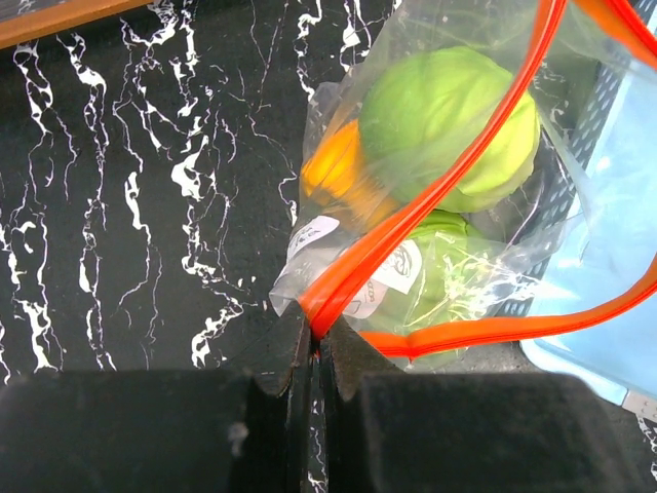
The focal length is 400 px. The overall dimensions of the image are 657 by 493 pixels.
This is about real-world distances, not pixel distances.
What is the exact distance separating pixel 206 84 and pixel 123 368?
0.856 feet

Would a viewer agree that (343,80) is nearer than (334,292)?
No

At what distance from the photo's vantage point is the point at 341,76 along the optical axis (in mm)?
345

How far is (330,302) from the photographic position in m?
0.120

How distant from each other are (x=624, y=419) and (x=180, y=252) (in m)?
0.374

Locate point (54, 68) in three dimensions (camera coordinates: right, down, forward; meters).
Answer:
(-0.255, -0.173, 0.380)

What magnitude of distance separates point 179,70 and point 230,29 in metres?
0.060

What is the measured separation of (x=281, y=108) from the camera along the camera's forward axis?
34.9 centimetres

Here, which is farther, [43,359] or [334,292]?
[43,359]

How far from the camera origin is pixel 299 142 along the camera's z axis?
34.4 cm

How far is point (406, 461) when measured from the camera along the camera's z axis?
2.9 cm

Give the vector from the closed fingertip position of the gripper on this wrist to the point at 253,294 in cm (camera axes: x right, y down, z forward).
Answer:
(-5.5, 1.9, 19.0)

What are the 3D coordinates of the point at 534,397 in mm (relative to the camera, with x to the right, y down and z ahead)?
(17, 12, 32)

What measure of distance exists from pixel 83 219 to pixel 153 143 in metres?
0.094

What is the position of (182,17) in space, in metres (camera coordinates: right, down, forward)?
(-0.129, -0.214, 0.369)

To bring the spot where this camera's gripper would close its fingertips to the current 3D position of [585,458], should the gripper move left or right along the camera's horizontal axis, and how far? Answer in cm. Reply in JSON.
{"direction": "right", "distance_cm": 2.1}

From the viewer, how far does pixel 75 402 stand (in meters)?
0.032

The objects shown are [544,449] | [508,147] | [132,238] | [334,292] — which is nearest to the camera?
[544,449]

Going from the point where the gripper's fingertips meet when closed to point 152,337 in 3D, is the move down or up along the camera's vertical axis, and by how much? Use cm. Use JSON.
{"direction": "down", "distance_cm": 5.7}

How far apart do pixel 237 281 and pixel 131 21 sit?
0.876ft

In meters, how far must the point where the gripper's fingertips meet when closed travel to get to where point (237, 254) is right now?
0.207

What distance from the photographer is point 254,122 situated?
0.351 metres

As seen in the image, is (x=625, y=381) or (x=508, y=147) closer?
(x=508, y=147)

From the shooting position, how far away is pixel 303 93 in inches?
13.70

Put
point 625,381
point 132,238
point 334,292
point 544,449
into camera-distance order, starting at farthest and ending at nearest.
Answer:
point 132,238 → point 625,381 → point 334,292 → point 544,449

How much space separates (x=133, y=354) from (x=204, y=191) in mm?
155

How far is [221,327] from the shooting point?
0.340 m
